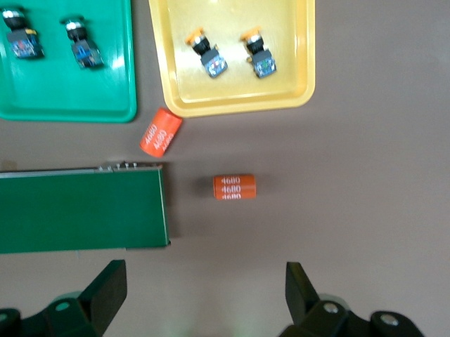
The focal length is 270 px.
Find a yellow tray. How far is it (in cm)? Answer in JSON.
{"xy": [193, 94], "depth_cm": 50.0}
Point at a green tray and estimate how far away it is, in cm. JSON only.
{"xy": [47, 88], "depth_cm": 48.6}
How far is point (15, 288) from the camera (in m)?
0.605
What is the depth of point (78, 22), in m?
0.432
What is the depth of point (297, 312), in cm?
12.3
